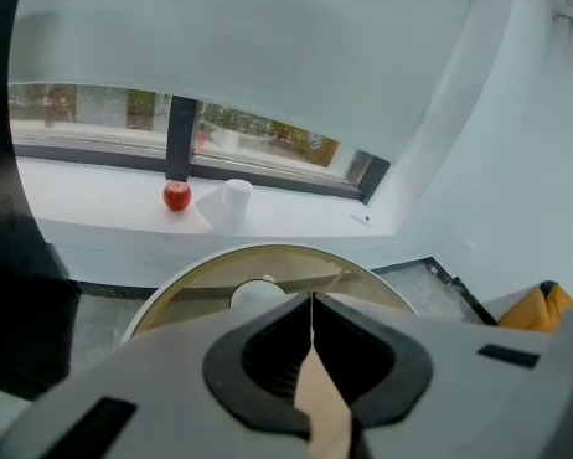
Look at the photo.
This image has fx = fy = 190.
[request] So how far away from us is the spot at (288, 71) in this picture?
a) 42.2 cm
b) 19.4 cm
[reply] a)
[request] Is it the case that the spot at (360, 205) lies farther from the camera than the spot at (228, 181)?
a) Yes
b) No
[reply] a)
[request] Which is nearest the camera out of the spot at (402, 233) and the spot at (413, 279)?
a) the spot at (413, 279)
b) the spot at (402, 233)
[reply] b)
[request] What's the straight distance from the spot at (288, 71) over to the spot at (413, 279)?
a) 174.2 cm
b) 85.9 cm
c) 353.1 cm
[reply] a)
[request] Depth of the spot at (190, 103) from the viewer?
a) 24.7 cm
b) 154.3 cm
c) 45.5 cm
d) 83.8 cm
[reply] c)
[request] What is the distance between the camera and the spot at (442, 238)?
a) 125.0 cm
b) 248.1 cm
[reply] a)
